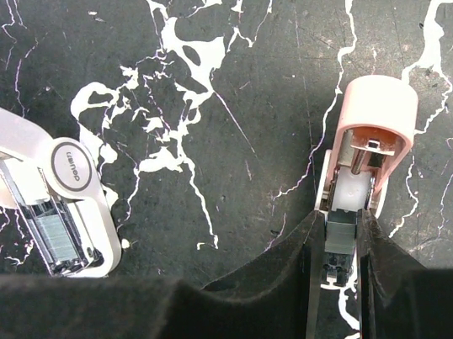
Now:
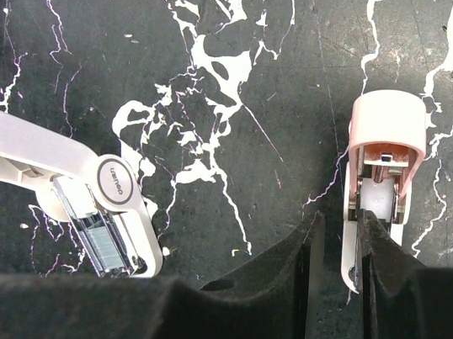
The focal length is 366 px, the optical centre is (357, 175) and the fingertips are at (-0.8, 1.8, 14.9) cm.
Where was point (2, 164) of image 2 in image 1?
out of view
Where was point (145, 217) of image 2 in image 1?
[103, 206]
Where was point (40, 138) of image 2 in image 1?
out of view
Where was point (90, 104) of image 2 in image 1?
[46, 84]
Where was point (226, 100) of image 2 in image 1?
[196, 86]
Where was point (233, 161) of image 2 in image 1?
[202, 151]
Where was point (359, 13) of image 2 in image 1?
[337, 6]
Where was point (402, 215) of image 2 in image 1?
[374, 211]
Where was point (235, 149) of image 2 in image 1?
[204, 138]
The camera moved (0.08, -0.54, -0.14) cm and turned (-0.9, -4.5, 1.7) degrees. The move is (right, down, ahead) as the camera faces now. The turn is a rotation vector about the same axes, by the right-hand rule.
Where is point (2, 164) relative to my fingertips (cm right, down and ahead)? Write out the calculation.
In image 1: out of view, so can't triangulate
Depth ~ 13.5 cm
Right of the camera ~ -13.3 cm
Down from the camera ~ -0.4 cm
From the fingertips = (right, down, depth) - fingertips = (-13.3, -0.4, 13.5) - (-0.8, 1.8, 14.9) = (-12.5, -2.2, -1.4) cm
If I closed now, would that point be between the fingertips? no
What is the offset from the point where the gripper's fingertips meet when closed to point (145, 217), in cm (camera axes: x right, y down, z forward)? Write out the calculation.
In image 1: (103, 206)
Lens distortion: small
Without the rotation = (103, 206) rotated by (0.9, 4.5, -1.7) degrees = (145, 206)
Shift in y = 206 - 217 = -11 px
Pixels from centre = 206 - 175 = 31 px
Depth = (focal length * move down - pixels from centre * move ahead) / shift = (366 * (-0.54) - 31 * (-0.14)) / (-11) = (-197.64 - (-4.34)) / (-11) = -193.3 / (-11) = 17.6 cm
Right of the camera = (x - centre x) * depth / focal length = (145 - 357) * 17.6 / 366 = -10.2 cm
Down from the camera = (y - centre y) * depth / focal length = (217 - 175) * 17.6 / 366 = 2.0 cm
From the fingertips = (right, down, depth) - fingertips = (-10.2, 2.0, 17.6) - (-0.8, 1.8, 14.9) = (-9.4, 0.2, 2.7) cm
If I closed now, would that point be between the fingertips? no
